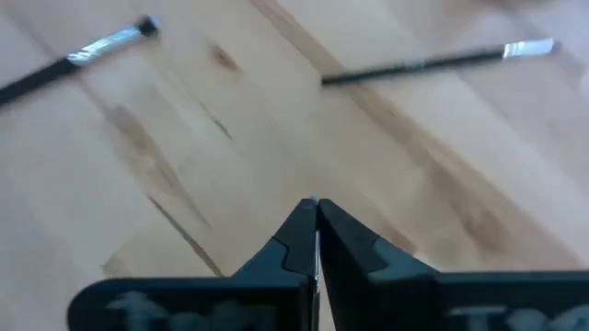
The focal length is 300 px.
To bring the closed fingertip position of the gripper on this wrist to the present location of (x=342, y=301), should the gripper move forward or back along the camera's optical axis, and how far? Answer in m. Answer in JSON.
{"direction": "back", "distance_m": 0.033}

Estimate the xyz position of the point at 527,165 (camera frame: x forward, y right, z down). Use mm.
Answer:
(169, 134, 2)

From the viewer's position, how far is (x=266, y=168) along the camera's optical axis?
168mm

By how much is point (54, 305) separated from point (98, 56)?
141mm

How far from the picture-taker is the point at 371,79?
174mm

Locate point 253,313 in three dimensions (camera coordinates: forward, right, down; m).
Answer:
(0.034, -0.005, 0.017)

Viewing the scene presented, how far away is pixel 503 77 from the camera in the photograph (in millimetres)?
175

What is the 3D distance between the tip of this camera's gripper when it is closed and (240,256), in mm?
73

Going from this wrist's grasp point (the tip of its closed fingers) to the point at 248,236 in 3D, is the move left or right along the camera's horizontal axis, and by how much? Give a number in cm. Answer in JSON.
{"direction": "left", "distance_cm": 3.5}

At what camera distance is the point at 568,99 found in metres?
0.17

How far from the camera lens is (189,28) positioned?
0.18 metres

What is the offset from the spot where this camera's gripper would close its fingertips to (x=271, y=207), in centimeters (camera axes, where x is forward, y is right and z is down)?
(5.6, -2.3, 0.6)

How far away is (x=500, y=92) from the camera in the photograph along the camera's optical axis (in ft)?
0.57

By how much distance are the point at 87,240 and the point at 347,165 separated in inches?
5.86

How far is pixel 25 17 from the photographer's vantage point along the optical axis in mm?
179

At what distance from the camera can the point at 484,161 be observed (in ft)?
0.55

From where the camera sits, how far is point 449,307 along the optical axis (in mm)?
35

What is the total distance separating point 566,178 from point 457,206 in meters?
0.07

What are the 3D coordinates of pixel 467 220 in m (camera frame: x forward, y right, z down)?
(0.165, 0.096, 0.032)

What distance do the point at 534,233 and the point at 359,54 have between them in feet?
0.46

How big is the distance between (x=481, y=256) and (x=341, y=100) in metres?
0.12

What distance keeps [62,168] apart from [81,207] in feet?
0.08
